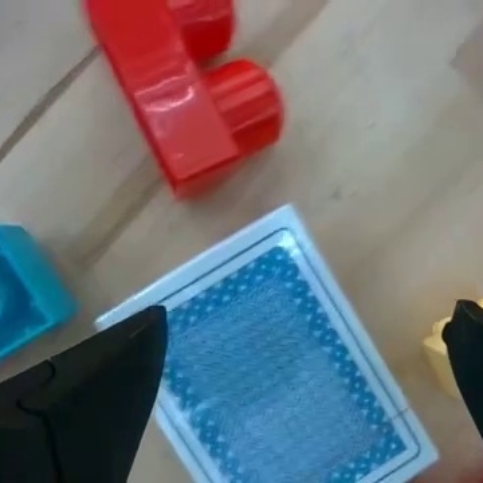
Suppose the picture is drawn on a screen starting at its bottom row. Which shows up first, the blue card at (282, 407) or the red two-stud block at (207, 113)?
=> the blue card
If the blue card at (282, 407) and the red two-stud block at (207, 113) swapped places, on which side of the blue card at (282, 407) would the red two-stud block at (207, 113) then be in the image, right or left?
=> right
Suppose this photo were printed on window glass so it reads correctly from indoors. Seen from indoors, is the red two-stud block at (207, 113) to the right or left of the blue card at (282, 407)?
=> left
